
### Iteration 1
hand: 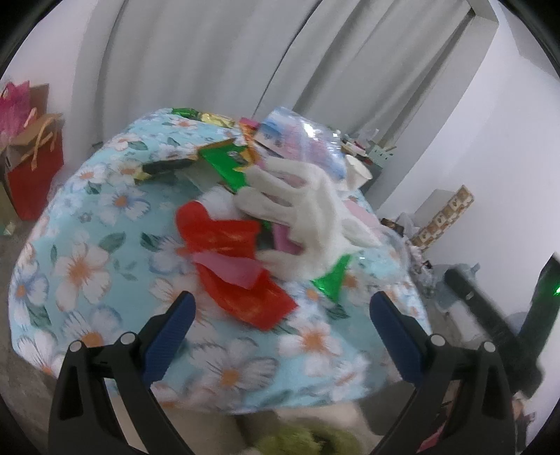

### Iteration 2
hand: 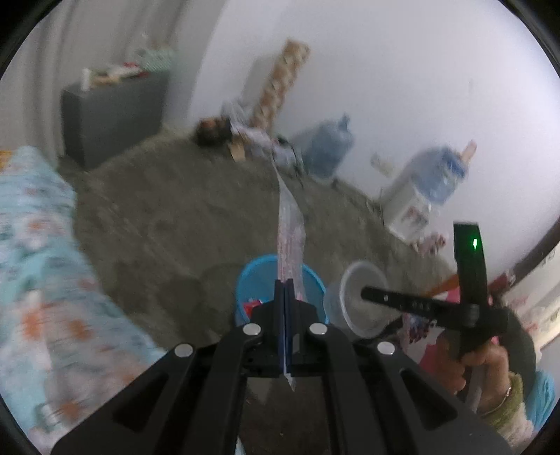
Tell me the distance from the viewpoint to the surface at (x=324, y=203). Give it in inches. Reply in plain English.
By my estimate, the surface at (x=324, y=203) is 50.4 in from the camera.
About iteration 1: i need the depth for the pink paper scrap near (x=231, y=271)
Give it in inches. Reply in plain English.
The pink paper scrap near (x=231, y=271) is at a depth of 7.0 in.
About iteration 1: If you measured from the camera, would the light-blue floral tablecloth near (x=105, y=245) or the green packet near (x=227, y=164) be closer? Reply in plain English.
Of the light-blue floral tablecloth near (x=105, y=245) and the green packet near (x=227, y=164), the one in front from the camera's view is the light-blue floral tablecloth.
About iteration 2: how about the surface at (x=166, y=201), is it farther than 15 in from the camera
Yes
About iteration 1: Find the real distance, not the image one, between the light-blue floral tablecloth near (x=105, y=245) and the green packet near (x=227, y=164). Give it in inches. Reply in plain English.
The distance of the light-blue floral tablecloth near (x=105, y=245) from the green packet near (x=227, y=164) is about 5.8 in.
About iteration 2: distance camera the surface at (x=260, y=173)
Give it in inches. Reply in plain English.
The depth of the surface at (x=260, y=173) is 48.0 in.
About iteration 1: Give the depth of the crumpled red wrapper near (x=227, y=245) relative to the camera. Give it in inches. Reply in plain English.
The crumpled red wrapper near (x=227, y=245) sits 7.5 in from the camera.
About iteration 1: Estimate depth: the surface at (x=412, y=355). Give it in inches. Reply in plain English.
Seen from the camera, the surface at (x=412, y=355) lies at a depth of 2.4 in.
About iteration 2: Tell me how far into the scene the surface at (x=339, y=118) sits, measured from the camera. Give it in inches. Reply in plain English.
Measured from the camera, the surface at (x=339, y=118) is 50.6 in away.
